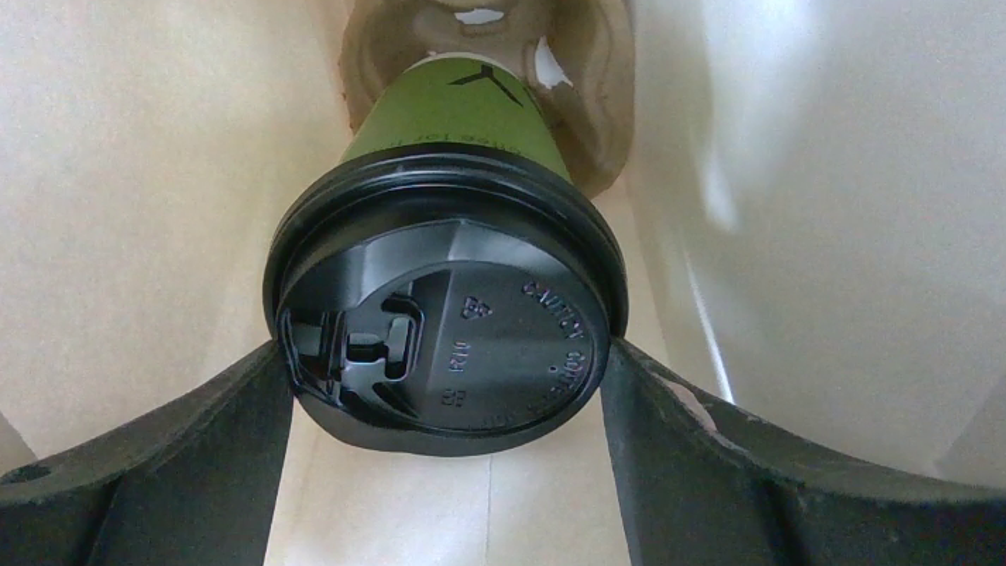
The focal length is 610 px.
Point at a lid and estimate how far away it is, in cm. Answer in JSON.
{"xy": [443, 283], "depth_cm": 12.7}
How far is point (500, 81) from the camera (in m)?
0.188
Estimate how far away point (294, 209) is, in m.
0.130
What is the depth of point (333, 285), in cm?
12.5
